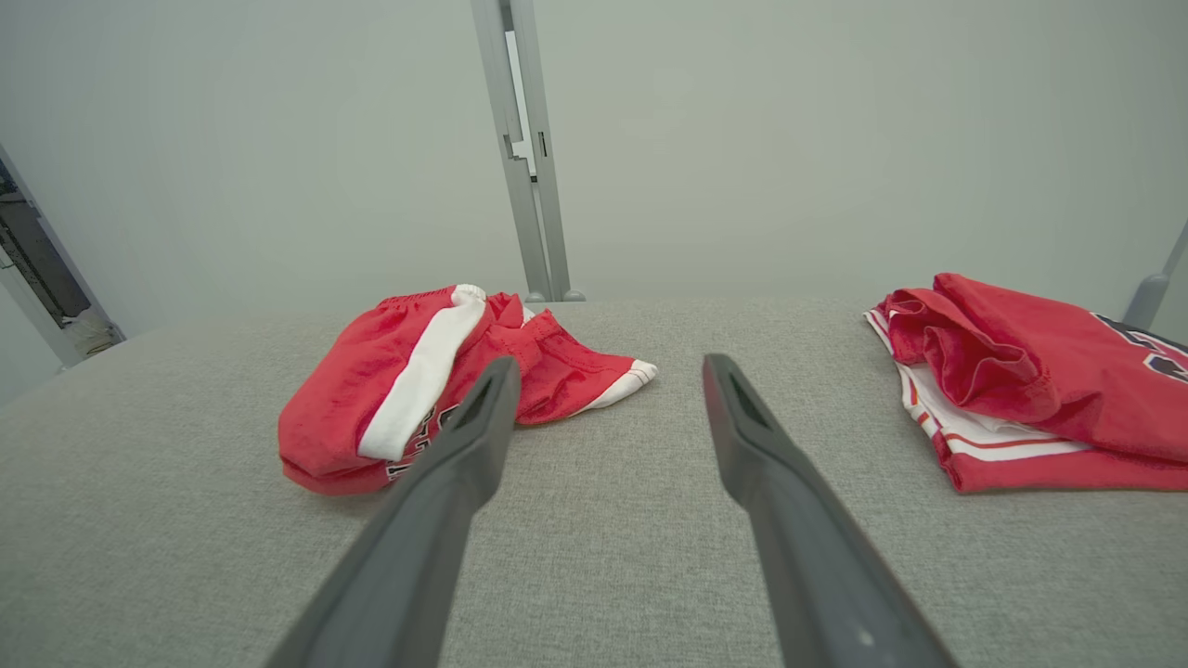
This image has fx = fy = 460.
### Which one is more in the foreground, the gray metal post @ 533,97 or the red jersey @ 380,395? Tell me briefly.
The red jersey is closer to the camera.

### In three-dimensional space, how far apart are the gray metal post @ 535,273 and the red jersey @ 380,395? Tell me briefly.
Looks like 59.9 cm.

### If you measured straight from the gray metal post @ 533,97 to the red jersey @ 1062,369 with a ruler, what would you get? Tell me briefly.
66.3 cm or so.

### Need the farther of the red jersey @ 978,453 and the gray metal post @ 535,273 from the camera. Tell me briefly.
My answer is the gray metal post.

